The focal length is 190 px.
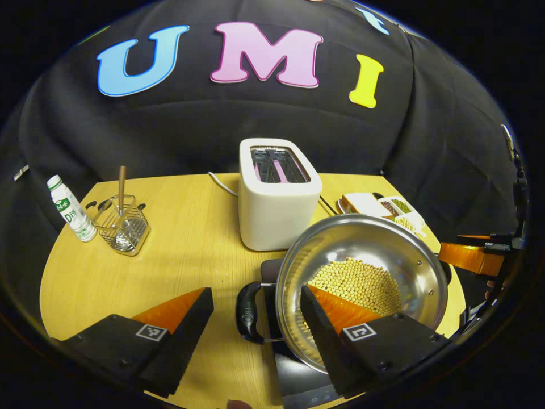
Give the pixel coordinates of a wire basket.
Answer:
(123, 227)

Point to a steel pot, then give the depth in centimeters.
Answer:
(376, 238), 28.1 centimeters

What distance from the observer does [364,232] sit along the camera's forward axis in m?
0.279

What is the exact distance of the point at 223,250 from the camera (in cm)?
34.0

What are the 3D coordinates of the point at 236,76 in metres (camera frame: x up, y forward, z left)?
(0.446, 0.420, 0.097)

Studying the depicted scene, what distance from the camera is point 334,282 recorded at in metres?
0.248

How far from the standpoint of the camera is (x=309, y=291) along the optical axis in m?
0.132

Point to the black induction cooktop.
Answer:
[299,375]

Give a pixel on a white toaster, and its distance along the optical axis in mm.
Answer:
(279, 199), 255 mm

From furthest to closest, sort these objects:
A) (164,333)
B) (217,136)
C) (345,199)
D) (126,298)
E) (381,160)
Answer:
(381,160)
(217,136)
(345,199)
(126,298)
(164,333)

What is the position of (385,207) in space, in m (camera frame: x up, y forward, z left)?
(-0.007, 0.459, -0.334)

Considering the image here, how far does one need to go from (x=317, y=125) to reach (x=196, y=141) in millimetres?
442

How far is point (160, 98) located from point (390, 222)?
70.5cm

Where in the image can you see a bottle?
(72, 210)

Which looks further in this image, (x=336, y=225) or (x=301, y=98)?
(x=301, y=98)

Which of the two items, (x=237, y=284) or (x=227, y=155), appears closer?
(x=237, y=284)

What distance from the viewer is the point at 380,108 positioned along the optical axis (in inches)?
22.89

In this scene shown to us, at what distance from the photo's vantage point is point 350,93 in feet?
1.711

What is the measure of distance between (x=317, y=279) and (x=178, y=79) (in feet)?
2.222

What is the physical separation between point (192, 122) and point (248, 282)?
560 millimetres

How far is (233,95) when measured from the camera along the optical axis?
46.5cm

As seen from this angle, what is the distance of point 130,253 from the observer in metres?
0.275
